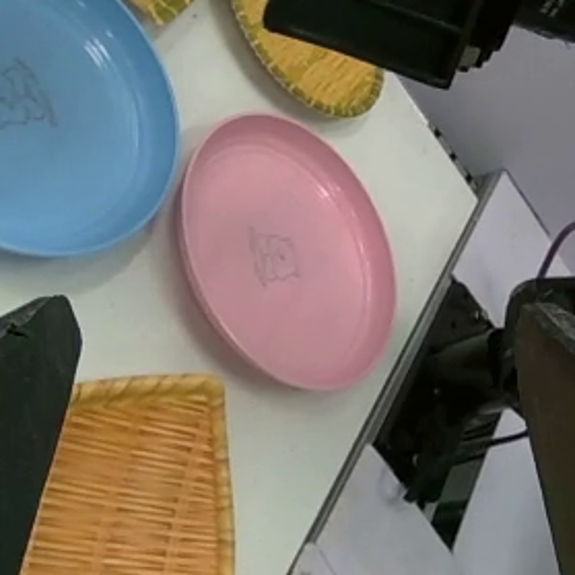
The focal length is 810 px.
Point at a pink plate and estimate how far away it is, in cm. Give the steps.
Pixel: (283, 235)
Edge pixels: (221, 124), (351, 384)
Size in pixels = sqrt((351 - 221)^2 + (384 - 124)^2) = 291 px
True size ≈ 20.2 cm
Distance from the camera = focal length * true size / size in pixels = 810 * 20.2 / 291 = 56.2 cm
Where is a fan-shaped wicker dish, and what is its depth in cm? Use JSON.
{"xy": [328, 81], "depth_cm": 67.1}
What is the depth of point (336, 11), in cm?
32.1
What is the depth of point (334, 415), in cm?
55.9
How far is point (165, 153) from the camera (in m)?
0.50
